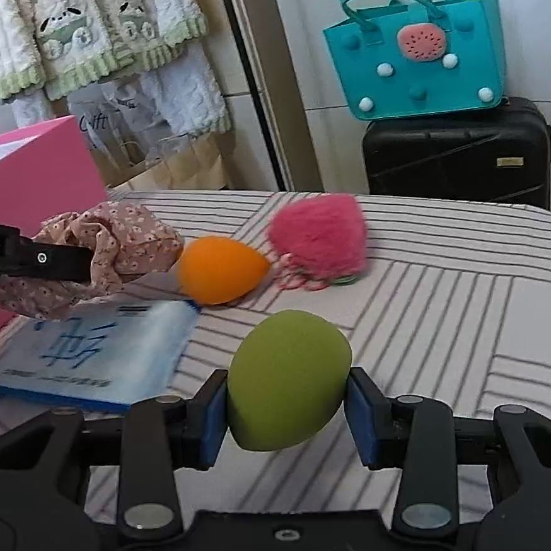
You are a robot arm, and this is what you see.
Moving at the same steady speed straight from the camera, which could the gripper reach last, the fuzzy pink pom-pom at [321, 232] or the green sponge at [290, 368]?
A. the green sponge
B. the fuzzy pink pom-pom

B

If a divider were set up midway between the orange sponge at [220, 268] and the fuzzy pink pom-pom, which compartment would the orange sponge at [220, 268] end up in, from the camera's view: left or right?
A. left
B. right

A

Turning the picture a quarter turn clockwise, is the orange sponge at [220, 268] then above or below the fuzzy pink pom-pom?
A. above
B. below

A

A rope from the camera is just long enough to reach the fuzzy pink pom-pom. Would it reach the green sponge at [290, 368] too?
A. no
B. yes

B

